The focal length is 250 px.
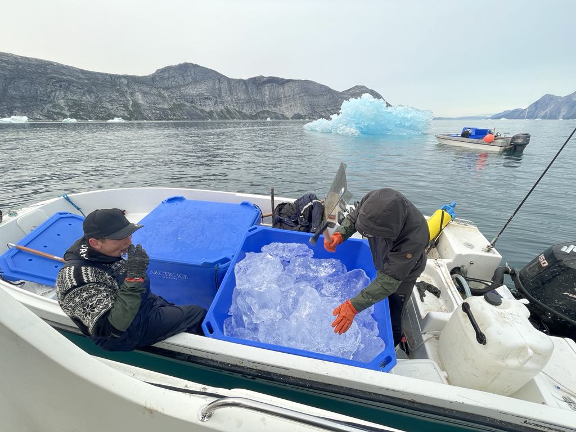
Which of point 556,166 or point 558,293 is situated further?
point 556,166

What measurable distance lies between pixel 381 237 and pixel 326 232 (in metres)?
1.01

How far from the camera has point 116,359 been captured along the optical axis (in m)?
2.37

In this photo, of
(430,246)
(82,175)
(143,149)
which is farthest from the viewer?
(143,149)

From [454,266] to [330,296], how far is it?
6.48 feet

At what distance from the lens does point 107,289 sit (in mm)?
1860

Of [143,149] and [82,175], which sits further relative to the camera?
[143,149]

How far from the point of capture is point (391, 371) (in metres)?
2.15

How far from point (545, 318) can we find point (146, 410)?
12.1 ft

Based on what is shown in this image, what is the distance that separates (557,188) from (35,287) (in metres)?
18.4

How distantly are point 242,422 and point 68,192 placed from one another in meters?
14.2

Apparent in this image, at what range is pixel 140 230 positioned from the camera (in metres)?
3.13

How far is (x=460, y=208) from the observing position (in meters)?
9.48

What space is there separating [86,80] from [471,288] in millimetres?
110276

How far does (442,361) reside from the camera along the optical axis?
7.09ft

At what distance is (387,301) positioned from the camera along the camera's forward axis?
231cm

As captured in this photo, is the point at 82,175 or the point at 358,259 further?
the point at 82,175

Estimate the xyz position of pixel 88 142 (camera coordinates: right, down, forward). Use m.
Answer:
(-22.16, -8.20, 27.25)

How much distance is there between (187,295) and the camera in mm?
2965

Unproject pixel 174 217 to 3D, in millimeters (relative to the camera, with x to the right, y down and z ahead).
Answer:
(-1590, 20, 3449)

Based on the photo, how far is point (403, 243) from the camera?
2145 mm

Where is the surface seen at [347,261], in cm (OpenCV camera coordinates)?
(79, 61, 325)

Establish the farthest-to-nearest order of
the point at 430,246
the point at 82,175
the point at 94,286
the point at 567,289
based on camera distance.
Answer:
the point at 82,175 > the point at 430,246 > the point at 567,289 > the point at 94,286
